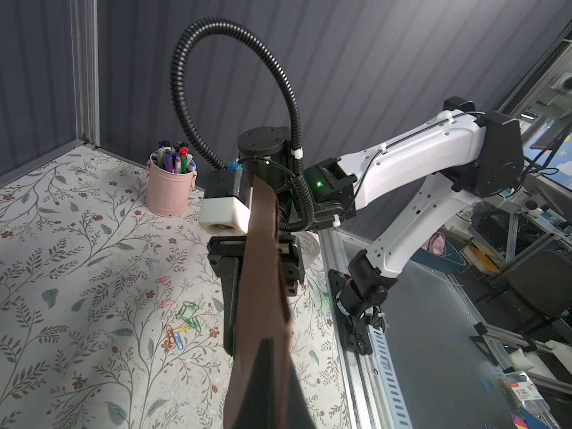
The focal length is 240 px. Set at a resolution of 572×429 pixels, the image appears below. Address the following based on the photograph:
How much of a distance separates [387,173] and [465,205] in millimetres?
175

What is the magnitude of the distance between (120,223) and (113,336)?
0.229 meters

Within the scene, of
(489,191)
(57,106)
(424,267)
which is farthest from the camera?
(424,267)

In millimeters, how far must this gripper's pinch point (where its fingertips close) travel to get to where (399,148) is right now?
322

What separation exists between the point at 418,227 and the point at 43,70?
2.656ft

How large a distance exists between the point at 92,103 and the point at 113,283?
0.498 m

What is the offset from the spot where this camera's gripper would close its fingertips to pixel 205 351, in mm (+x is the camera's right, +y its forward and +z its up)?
(-124, 284, -156)

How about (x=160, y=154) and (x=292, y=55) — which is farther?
(x=292, y=55)

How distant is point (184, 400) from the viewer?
323mm

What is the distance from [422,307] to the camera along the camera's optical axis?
28.31 inches

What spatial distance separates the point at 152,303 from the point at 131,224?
0.186 m

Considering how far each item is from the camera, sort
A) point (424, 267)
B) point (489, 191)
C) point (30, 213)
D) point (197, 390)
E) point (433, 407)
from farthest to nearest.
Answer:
point (424, 267) > point (433, 407) > point (30, 213) > point (489, 191) > point (197, 390)

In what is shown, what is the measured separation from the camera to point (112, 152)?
0.691 m

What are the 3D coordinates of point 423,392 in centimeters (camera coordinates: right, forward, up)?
(27.7, 50.6, -33.8)

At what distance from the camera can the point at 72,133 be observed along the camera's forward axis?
2.025 feet

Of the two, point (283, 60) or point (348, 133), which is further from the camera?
point (348, 133)

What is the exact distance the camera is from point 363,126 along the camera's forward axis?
664 mm

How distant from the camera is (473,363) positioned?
25.03 inches

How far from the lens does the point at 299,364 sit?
1.423ft

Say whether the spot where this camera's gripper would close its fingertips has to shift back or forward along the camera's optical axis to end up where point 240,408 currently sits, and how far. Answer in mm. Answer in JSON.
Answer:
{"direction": "back", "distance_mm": 33}

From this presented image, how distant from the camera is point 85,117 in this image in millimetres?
622

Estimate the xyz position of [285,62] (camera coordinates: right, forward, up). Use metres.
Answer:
(-0.003, 0.580, 0.342)

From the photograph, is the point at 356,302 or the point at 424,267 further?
the point at 424,267

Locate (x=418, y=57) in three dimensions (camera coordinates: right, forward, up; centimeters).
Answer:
(30.9, 58.4, 34.5)

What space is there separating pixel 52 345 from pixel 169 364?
0.498 ft

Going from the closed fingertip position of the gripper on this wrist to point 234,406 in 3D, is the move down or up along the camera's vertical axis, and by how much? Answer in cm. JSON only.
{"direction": "down", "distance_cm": 2.5}

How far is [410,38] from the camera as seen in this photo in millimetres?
564
